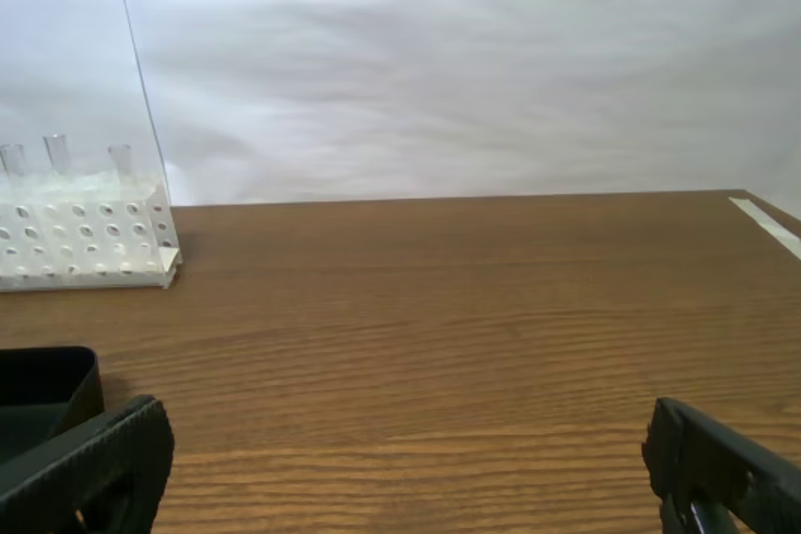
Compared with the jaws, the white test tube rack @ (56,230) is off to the left.
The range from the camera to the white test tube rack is 16.2 inches.
